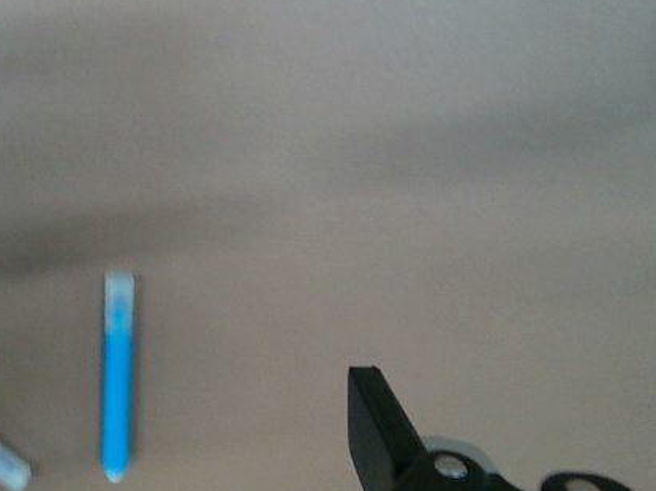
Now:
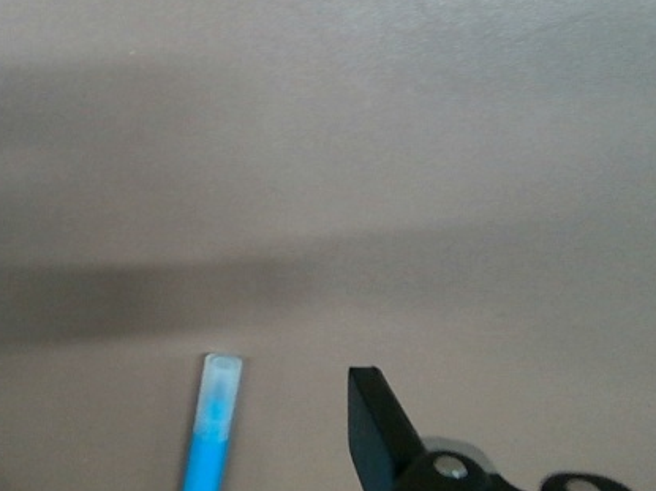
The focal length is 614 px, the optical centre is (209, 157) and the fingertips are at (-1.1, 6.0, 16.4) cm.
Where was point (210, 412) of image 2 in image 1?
[114, 317]
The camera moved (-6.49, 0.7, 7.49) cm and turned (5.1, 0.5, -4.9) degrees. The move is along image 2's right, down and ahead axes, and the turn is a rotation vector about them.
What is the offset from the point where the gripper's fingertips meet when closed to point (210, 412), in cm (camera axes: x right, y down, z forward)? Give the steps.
Same point in image 1: (114, 317)
Lens distortion: small
Without the rotation = (114, 317) rotated by (-5.1, -0.5, 4.9) degrees = (90, 368)
Disparity in x = 90 - 210 = -120 px
Pixels from centre = 90 - 209 = -119 px
Depth = (focal length * move right - pixels from centre * move ahead) / disparity = (614 * (-6.49) - (-119) * 7.49) / (-120) = (-3984.86 - (-891.31)) / (-120) = -3093.55 / (-120) = 25.8 cm
Right of the camera = (x - centre x) * depth / focal length = (210 - 209) * 25.8 / 614 = 0.0 cm
Down from the camera = (y - centre y) * depth / focal length = (412 - 157) * 25.8 / 614 = 10.7 cm
Offset = (right, down, depth) - fingertips = (0.0, 10.7, 25.8) - (-1.1, 6.0, 16.4) = (1.1, 4.7, 9.4) cm
Would closing now pinch that exact spot? no
